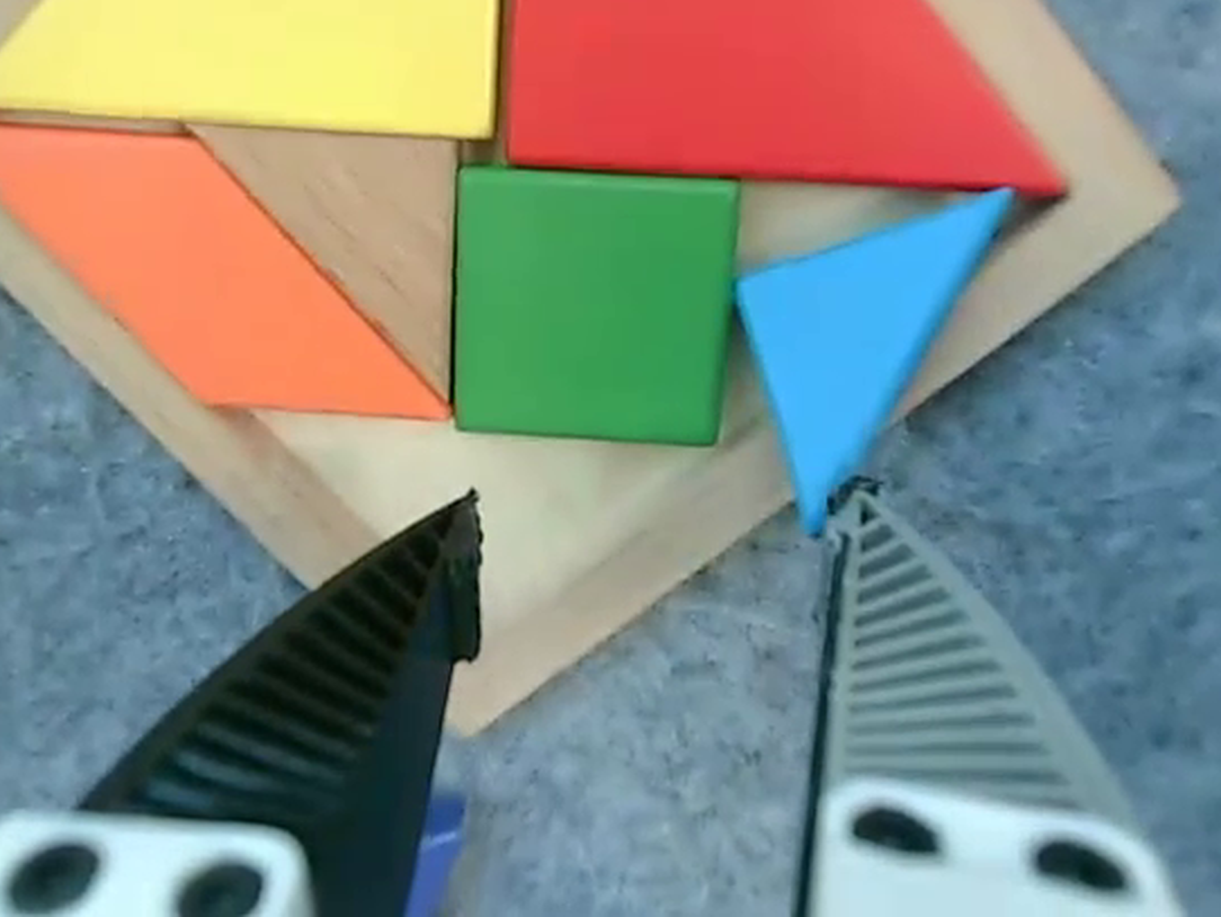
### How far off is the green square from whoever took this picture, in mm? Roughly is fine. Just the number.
130

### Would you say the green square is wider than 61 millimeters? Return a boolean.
false

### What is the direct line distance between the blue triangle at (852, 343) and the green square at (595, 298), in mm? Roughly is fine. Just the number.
32

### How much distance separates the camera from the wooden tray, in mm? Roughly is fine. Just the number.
145

